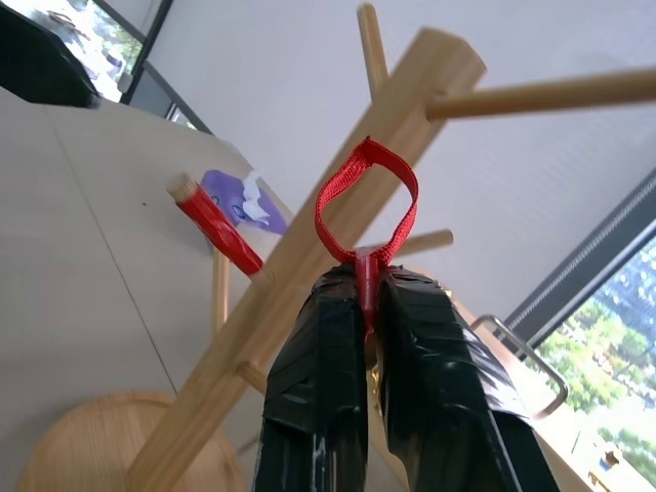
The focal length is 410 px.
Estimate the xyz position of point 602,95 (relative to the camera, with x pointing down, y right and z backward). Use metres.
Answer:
(-0.037, 0.069, -0.099)

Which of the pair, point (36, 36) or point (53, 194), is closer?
point (36, 36)

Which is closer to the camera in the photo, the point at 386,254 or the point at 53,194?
the point at 386,254

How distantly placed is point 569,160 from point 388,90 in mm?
590

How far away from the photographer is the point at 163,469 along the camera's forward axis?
214mm

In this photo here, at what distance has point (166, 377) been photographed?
1.038 feet

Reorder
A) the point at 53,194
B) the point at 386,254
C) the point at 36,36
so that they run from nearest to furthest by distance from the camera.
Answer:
the point at 386,254 < the point at 36,36 < the point at 53,194

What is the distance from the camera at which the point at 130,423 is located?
0.263 m

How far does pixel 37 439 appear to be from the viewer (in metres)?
0.234

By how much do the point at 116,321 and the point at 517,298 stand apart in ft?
2.002

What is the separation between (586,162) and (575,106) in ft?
1.988

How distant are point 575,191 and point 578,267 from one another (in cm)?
12.2

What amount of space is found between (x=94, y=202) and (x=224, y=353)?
34.0 centimetres

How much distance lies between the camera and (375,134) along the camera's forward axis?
0.151m

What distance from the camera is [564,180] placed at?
24.56 inches

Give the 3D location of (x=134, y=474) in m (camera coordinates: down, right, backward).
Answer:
(0.128, -0.106, -0.225)

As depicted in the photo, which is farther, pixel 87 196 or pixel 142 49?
pixel 142 49

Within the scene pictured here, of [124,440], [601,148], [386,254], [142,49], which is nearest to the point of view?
[386,254]

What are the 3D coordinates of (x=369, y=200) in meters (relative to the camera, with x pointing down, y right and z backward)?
(-0.017, 0.018, -0.157)

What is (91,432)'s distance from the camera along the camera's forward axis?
24.4cm

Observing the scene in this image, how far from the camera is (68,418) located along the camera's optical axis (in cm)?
24.1

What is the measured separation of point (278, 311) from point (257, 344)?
21mm

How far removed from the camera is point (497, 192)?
0.675 metres
